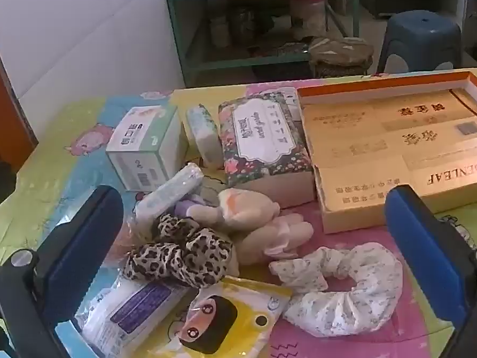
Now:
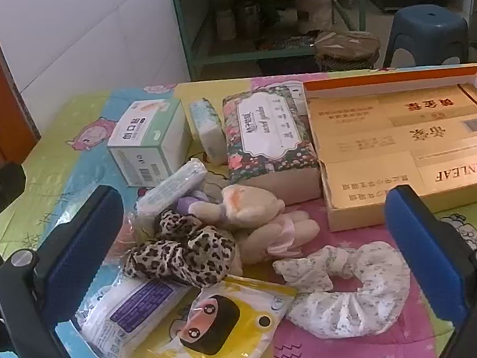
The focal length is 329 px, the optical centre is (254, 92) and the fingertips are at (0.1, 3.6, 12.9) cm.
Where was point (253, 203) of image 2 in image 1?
[249, 206]
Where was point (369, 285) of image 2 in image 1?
[362, 284]
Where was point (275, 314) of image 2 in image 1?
[271, 314]
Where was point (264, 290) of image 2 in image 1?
[260, 290]
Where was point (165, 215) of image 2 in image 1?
[164, 218]
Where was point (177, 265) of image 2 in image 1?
[175, 266]
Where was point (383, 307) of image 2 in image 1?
[376, 305]
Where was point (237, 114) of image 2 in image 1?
[233, 120]
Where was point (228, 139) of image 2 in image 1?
[224, 144]
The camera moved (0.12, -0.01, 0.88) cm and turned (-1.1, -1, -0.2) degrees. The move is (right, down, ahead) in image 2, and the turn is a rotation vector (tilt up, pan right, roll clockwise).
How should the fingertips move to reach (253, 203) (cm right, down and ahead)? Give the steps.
In image 1: (249, 206)
Lens distortion: small
With the camera's turn undone = (249, 206) rotated by (1.1, 1, 0.2) degrees = (254, 199)
Disparity in y = 199 - 203 = -4 px, too small to triangulate
Estimated depth ≈ 25.4 cm
Right of the camera ≈ -0.1 cm
Down from the camera ≈ 9.0 cm
Offset = (right, down, depth) - fingertips = (-0.1, 9.0, 25.4) - (0.1, 3.6, 12.9) = (-0.2, 5.4, 12.5) cm
Between the fingers? no
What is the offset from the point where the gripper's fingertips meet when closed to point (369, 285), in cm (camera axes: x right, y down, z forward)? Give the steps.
In image 1: (362, 284)
Lens distortion: too large to triangulate
Estimated depth ≈ 20.0 cm
Right of the camera ≈ 8.4 cm
Down from the camera ≈ 14.1 cm
Offset = (right, down, depth) - fingertips = (8.4, 14.1, 20.0) - (0.1, 3.6, 12.9) = (8.3, 10.5, 7.1) cm
Between the fingers? no
